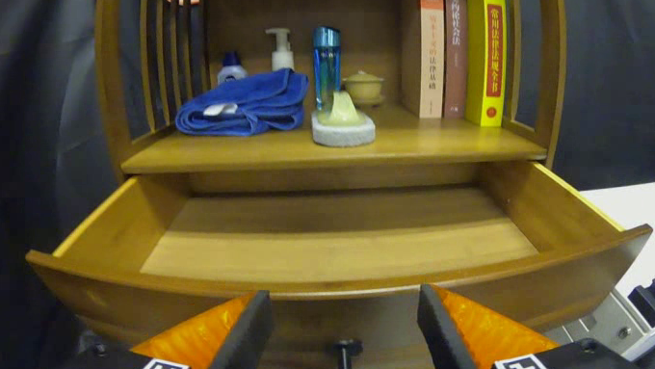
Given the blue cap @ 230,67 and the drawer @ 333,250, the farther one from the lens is the blue cap.
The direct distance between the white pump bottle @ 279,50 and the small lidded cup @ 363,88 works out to 0.196 m.
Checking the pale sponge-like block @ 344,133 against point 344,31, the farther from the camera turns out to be point 344,31.
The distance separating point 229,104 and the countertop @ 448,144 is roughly 0.310 m.
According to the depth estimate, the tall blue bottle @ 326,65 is 0.579 m from the camera.
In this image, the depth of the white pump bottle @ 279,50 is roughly 0.584 m.
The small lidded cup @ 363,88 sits 0.570 m from the camera.
